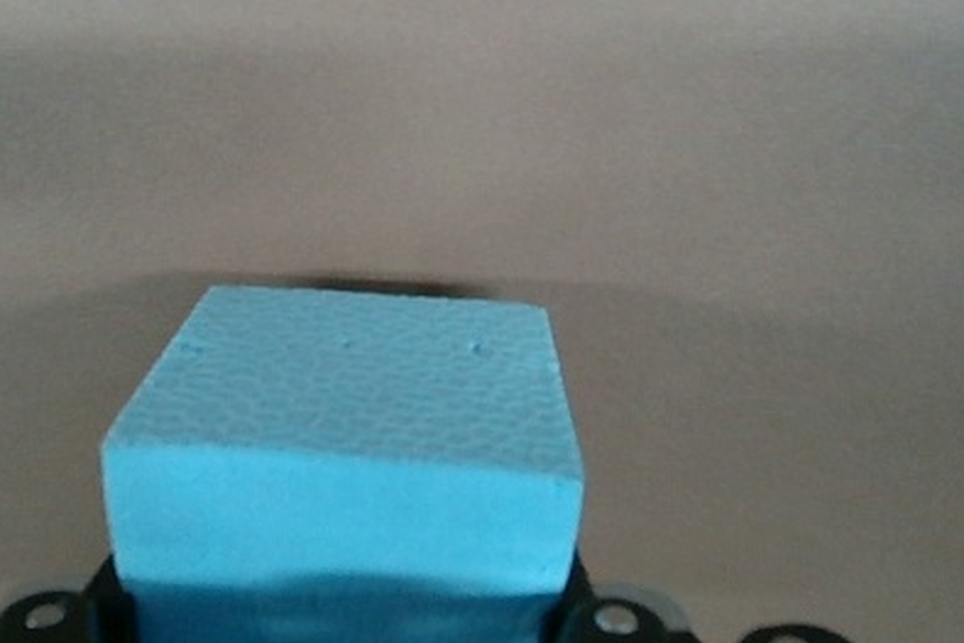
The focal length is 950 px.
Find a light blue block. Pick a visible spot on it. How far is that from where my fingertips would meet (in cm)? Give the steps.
Where the fingertips would meet: pixel (356, 562), depth ≈ 16.4 cm
Light blue block: pixel (346, 473), depth ≈ 11.5 cm
Forward = object depth − fingertip depth = 11.5 − 16.4 = -4.9 cm
Right of the fingertips ≈ 0.2 cm
Down from the fingertips ≈ -3.0 cm
Straight-line distance = √(forward² + right² + down²) = √((-4.9)² + 0.2² + (-3.0)²) = 5.7 cm
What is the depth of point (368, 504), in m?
0.116
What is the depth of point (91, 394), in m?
0.194
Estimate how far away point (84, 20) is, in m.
0.173
